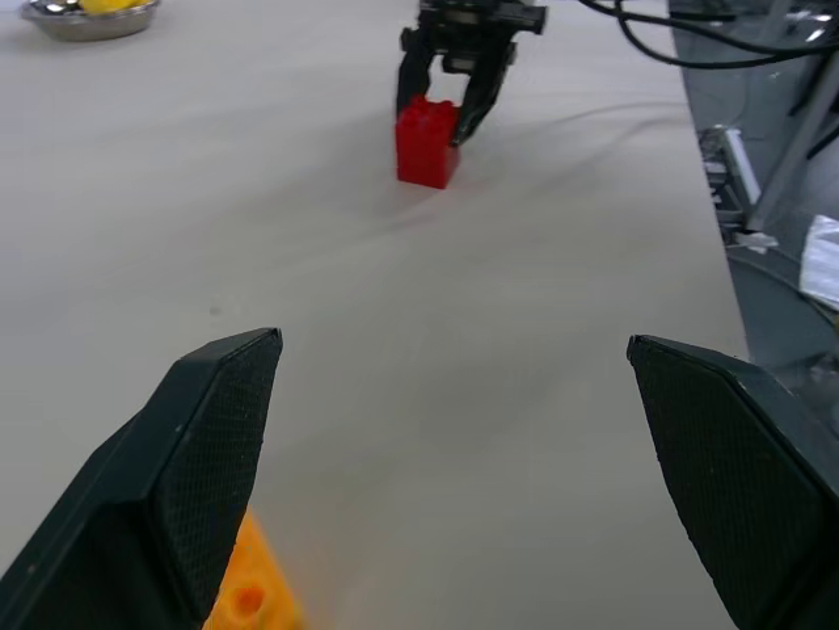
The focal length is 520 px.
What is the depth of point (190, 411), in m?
0.065
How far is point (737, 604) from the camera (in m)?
0.068
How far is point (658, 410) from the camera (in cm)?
9.1
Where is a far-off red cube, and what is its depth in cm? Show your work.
Position in the image: (426, 138)
Endpoints: (427, 97), (427, 187)
Size in pixels = 187 - 97 = 90 px
Physical size ~ 5.4 cm
Depth = focal length * physical size / size in pixels = 520 * 5.4 / 90 = 31.2 cm
